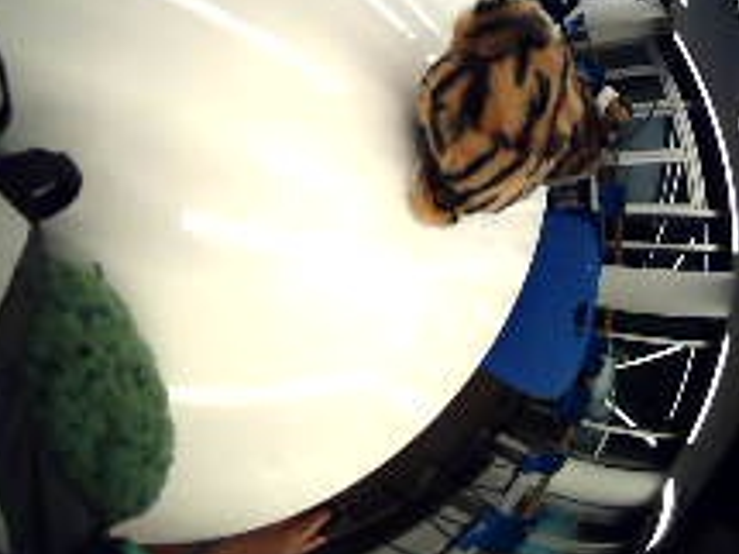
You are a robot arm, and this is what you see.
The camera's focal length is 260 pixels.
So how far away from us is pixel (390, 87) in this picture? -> 10.3 centimeters
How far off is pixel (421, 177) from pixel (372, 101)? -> 4.2 centimeters
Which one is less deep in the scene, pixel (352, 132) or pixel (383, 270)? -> pixel (352, 132)
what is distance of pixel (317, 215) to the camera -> 9.1 centimeters
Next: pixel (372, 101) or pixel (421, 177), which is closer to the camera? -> pixel (372, 101)
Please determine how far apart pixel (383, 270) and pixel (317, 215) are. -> 4.3 centimeters
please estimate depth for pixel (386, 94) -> 10.3 centimeters
